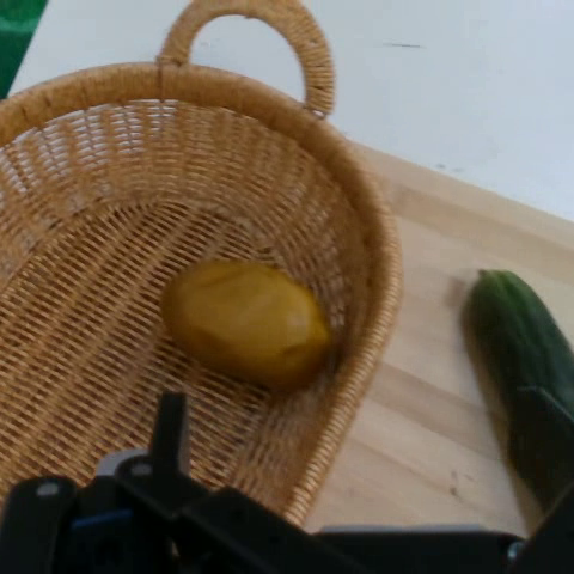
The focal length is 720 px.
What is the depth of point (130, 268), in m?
0.435
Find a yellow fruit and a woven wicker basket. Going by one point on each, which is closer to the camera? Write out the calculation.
Yellow fruit: pixel (254, 325), depth ≈ 34.3 cm
Woven wicker basket: pixel (1, 353), depth ≈ 41.0 cm
Depths: 34.3 < 41.0
Closer to the camera: yellow fruit
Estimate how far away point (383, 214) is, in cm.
35.8
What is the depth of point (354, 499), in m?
0.363
